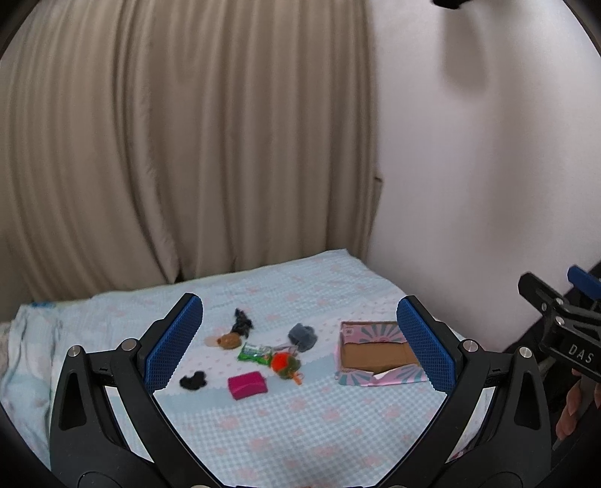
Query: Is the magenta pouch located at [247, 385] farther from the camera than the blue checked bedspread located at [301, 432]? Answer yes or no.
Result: Yes.
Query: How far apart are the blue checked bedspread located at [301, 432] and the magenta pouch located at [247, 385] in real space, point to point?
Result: 20.1 cm.
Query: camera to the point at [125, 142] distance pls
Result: 75.6 cm.
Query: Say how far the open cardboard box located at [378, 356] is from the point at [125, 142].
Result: 132.4 cm.
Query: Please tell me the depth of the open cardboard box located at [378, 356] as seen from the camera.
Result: 66.3 cm.
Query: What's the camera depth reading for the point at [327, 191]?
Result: 119.7 cm.
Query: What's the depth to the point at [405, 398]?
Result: 51.7 cm.
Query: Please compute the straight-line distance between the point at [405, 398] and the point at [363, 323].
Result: 29.9 cm.
